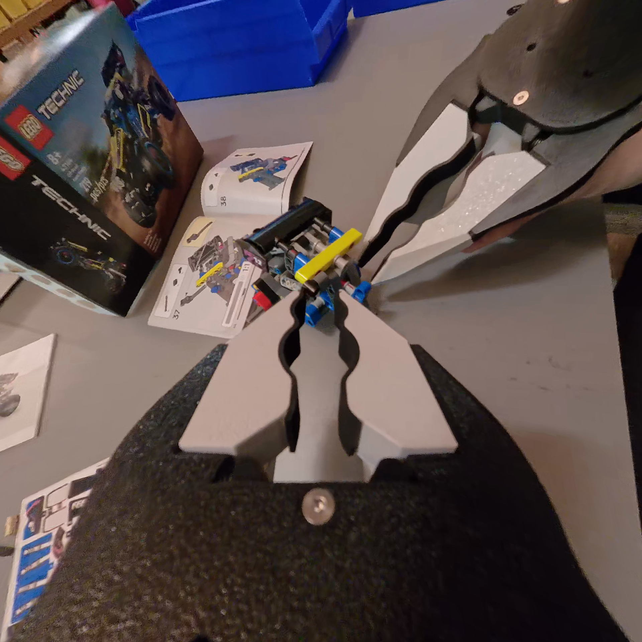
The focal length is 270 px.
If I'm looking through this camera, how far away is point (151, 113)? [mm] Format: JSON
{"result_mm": 283}
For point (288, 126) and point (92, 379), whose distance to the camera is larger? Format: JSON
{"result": "point (288, 126)"}
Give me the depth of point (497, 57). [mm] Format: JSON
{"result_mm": 134}
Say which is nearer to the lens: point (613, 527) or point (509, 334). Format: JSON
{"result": "point (613, 527)"}
